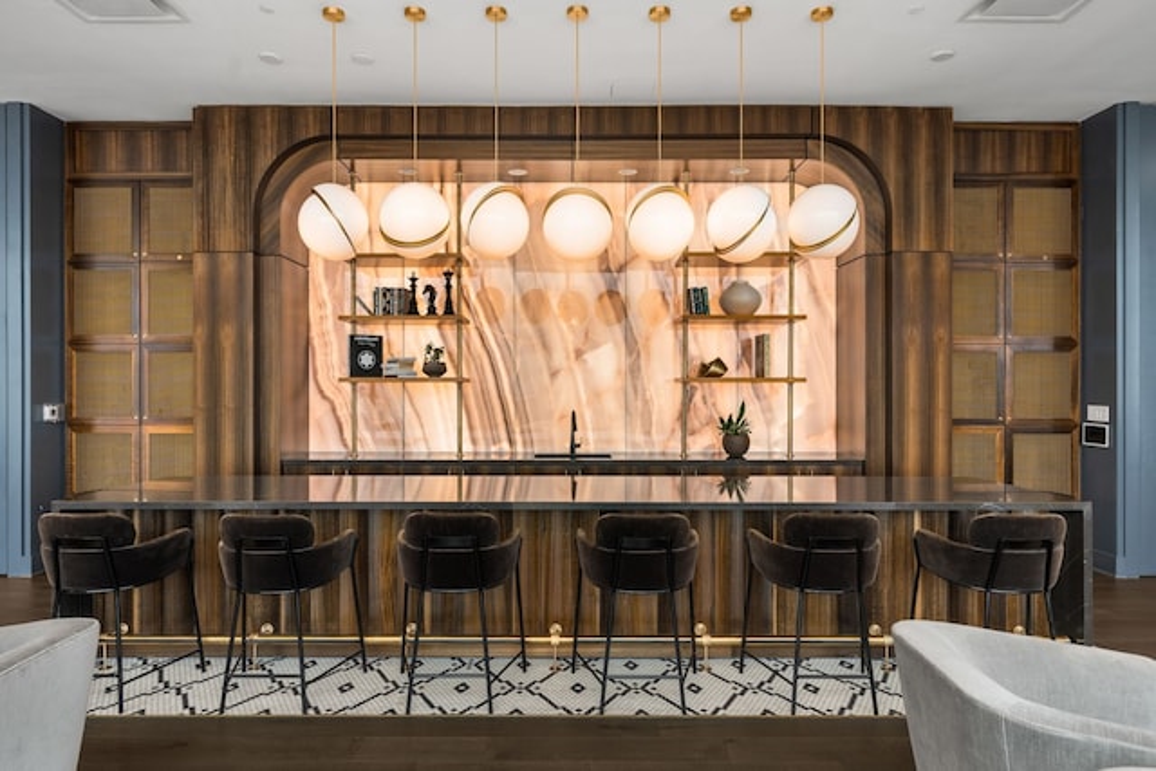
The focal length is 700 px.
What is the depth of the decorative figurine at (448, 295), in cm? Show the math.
Endpoints: (448, 269), (449, 315)
Physical size ~ 32.5 cm
Size in pixels = sqrt((449 - 448)**2 + (315 - 269)**2) = 46 px
Depth = focal length * physical size / size in pixels = 700 * 32.5 / 46 = 494.6 cm
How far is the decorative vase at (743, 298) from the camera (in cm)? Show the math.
Endpoints: (719, 299), (762, 299)
Physical size ~ 30.4 cm
Size in pixels = 762 - 719 = 43 px
Depth = focal length * physical size / size in pixels = 700 * 30.4 / 43 = 494.9 cm
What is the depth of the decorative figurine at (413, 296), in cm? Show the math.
Endpoints: (412, 271), (413, 315)
Physical size ~ 30.9 cm
Size in pixels = sqrt((413 - 412)**2 + (315 - 271)**2) = 44 px
Depth = focal length * physical size / size in pixels = 700 * 30.9 / 44 = 491.6 cm
